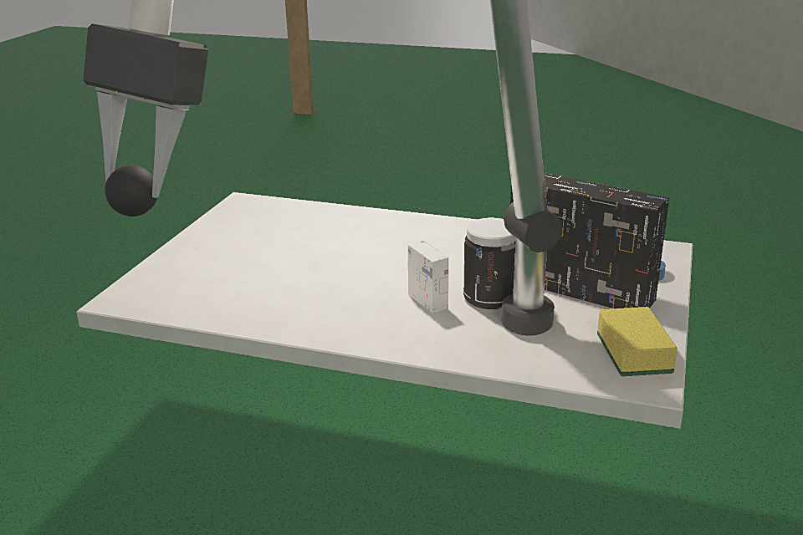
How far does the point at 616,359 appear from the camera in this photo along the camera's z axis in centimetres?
114.6

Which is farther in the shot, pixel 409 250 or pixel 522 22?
pixel 409 250

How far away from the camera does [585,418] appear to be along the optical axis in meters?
2.12

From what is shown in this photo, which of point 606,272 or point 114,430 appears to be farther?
point 114,430

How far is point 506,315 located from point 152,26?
610mm

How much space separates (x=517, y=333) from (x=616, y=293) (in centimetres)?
16.8

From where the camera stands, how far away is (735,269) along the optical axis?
9.249ft

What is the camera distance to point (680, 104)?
14.735 ft

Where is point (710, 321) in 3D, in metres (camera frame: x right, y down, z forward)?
(0.896, 0.156, 2.527)

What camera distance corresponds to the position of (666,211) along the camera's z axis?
1.24 meters

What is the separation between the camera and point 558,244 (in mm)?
1301

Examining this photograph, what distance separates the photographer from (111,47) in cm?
91.0

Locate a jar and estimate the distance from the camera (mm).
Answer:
(488,263), 1256 mm

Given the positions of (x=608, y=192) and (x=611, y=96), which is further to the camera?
(x=611, y=96)

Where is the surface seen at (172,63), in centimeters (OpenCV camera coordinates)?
(-23.3, -20.8, 88.7)

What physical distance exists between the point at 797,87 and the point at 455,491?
10.031ft

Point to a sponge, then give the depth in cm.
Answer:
(636,342), 113.1 cm

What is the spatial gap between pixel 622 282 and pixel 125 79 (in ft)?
2.42

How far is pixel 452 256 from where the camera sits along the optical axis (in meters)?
1.46
